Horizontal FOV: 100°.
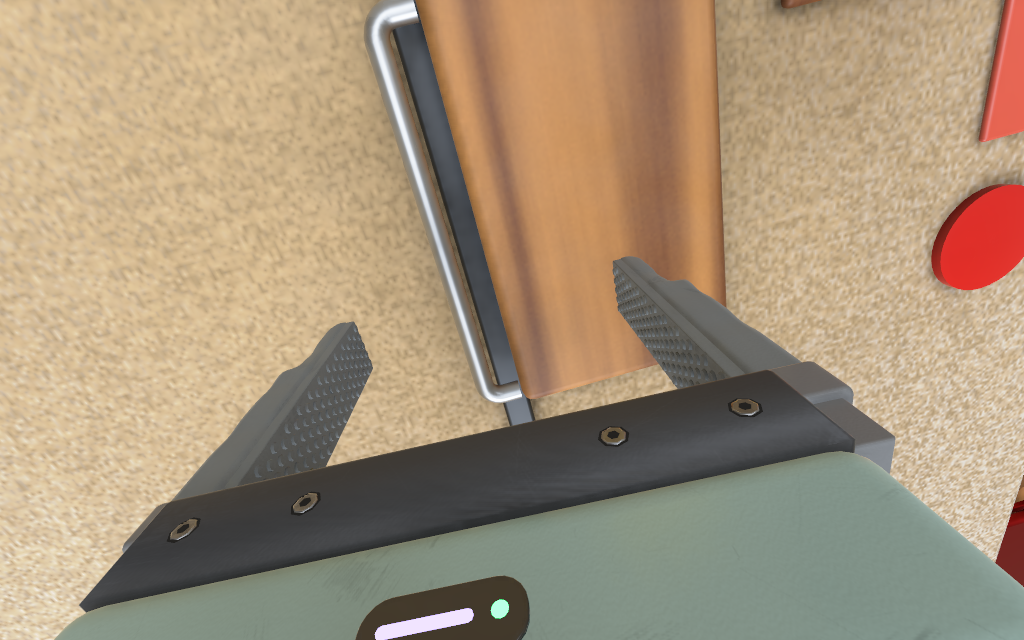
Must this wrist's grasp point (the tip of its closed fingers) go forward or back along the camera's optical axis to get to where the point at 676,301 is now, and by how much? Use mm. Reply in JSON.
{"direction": "back", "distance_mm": 57}

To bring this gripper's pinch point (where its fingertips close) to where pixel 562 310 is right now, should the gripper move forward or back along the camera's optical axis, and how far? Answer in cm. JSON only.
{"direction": "forward", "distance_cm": 5.1}

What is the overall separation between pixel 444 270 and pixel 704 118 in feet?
0.476

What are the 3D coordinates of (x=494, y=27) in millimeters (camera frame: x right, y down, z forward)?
(-7, -124, 183)

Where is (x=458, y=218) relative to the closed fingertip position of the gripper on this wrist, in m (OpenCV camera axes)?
(-0.018, -0.053, 0.045)

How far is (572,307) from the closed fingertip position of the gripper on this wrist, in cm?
6.7

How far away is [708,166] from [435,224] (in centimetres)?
14.0

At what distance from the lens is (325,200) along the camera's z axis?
0.746 feet

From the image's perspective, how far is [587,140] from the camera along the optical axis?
0.671ft

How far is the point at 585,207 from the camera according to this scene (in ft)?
0.711

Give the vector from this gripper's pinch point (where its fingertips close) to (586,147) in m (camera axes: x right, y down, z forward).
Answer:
(0.046, -0.081, 0.020)

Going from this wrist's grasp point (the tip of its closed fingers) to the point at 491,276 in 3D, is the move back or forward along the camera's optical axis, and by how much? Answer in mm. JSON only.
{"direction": "forward", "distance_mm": 44}

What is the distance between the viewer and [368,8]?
0.652ft

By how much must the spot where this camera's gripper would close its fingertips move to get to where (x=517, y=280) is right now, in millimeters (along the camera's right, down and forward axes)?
(13, -19, 41)

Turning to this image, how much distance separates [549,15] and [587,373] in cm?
17.8

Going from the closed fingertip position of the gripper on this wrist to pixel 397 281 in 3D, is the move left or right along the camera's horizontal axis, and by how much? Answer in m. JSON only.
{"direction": "left", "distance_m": 0.056}

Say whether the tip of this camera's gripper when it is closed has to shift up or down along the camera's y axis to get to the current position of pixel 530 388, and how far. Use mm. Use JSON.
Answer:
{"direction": "down", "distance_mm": 42}

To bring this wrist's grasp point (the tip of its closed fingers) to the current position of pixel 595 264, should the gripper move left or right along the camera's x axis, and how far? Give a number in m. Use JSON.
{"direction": "right", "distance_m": 0.054}

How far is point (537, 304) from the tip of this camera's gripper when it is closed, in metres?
0.054

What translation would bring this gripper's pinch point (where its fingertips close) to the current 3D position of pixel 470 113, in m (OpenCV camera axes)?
(-0.009, -0.091, 0.008)
